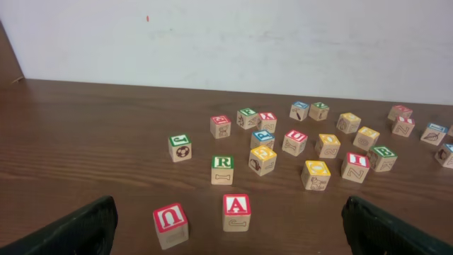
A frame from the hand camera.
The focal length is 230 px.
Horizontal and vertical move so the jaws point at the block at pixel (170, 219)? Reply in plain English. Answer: Slide 60 mm to the left and 121 mm down.
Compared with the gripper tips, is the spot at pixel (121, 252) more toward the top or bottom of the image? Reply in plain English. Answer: The spot at pixel (121, 252) is nearer the bottom of the image than the gripper tips.
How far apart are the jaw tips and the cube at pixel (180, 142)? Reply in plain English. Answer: Distance is 271 mm.
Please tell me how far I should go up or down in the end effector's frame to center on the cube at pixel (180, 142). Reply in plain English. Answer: In the gripper's own frame, the vertical correction needed to align with the cube at pixel (180, 142) is 105 mm down.
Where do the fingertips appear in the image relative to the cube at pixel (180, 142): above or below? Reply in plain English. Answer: The fingertips appear below the cube at pixel (180, 142) in the image.
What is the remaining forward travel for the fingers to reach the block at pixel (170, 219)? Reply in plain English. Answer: Something like 103 mm.
